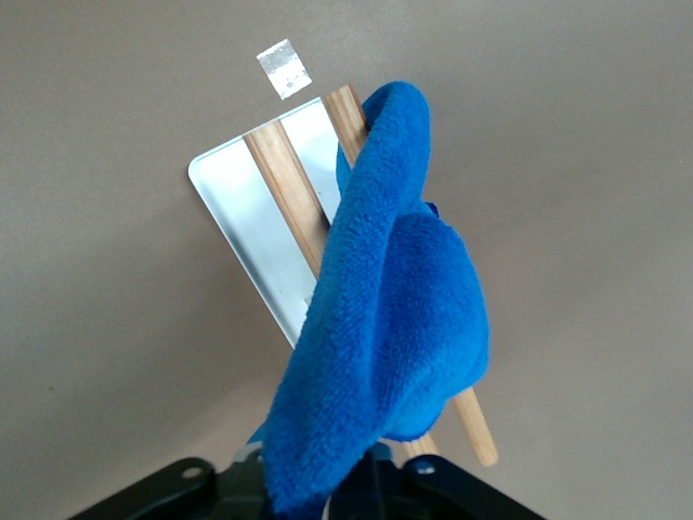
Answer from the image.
Input: Estimate the distance that separates the point at x=452, y=189 and the pale tape scrap at x=284, y=67.
Output: Approximately 15.0 cm
Input: Estimate the distance that separates the rack at x=245, y=211 and the royal-blue towel at x=390, y=313.
Output: Approximately 17.5 cm
Input: Estimate the distance that separates the point at x=339, y=174 and the point at x=434, y=358.
Output: Approximately 12.8 cm
Input: Estimate the distance that separates the point at x=247, y=416 and the point at x=423, y=398.
Output: Approximately 22.0 cm
Input: Estimate the distance that separates the point at x=18, y=433 and the point at x=83, y=348.
Output: Approximately 6.7 cm
Input: Need to know how much deeper the pale tape scrap at x=284, y=67 is than the royal-blue towel at x=390, y=313.
Output: Approximately 13.8 cm
Input: For this image, determine the depth of the rack at x=245, y=211.
Output: Approximately 27.7 cm
Input: Check which of the point at x=339, y=174 and the point at x=423, y=398 is farther from the camera.
Output: The point at x=339, y=174
